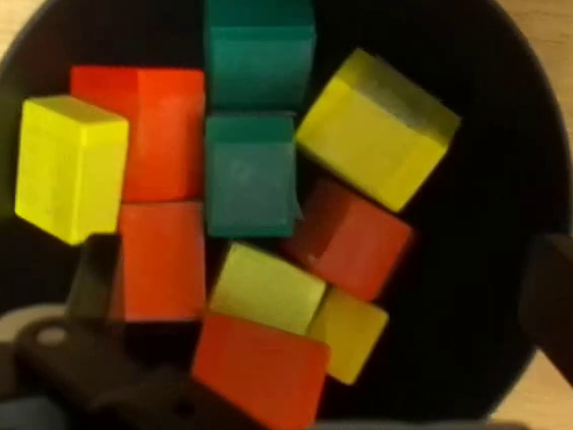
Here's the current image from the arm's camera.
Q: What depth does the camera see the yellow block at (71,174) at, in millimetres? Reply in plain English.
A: The distance between the lens and the yellow block at (71,174) is 208 millimetres.
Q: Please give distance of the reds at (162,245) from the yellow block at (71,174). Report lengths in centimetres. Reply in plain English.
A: Measured in 3D, the distance from the reds at (162,245) to the yellow block at (71,174) is 3.9 centimetres.
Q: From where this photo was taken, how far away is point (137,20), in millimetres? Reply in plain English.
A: In camera coordinates, point (137,20) has a depth of 232 millimetres.
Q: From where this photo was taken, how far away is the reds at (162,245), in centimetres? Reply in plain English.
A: The z-distance from the camera to the reds at (162,245) is 23.2 centimetres.
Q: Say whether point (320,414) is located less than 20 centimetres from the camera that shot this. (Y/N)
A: N.
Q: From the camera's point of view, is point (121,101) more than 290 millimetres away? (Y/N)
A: N.
